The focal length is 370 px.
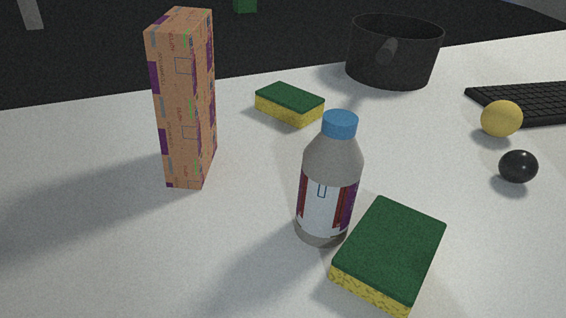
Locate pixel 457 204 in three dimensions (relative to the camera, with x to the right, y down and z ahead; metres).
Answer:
(0.201, 0.053, 0.427)

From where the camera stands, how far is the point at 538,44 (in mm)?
985

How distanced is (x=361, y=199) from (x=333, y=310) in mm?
151

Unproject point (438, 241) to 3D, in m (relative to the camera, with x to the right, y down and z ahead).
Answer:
(0.144, 0.077, 0.341)

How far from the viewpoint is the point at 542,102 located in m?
0.640

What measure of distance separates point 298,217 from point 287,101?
0.768 feet

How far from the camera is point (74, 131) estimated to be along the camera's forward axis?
1.625 ft

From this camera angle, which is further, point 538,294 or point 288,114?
point 288,114

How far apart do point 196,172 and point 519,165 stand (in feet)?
1.246

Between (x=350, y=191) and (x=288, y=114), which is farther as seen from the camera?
(x=288, y=114)

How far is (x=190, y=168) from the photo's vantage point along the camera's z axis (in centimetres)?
39.8

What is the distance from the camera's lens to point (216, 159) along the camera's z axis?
466 millimetres

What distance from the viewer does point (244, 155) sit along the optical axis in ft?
1.568

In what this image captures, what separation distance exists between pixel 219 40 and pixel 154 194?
251.9 centimetres

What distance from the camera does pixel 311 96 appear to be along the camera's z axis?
1.851 ft

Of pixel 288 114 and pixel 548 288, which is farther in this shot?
pixel 288 114

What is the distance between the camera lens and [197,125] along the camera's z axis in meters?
0.374

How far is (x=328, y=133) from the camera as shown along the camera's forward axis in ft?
0.989

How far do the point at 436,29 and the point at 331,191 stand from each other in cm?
53.9

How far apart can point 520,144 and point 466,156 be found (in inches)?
4.20

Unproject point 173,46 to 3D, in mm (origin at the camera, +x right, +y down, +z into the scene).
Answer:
(-96, -98, 321)
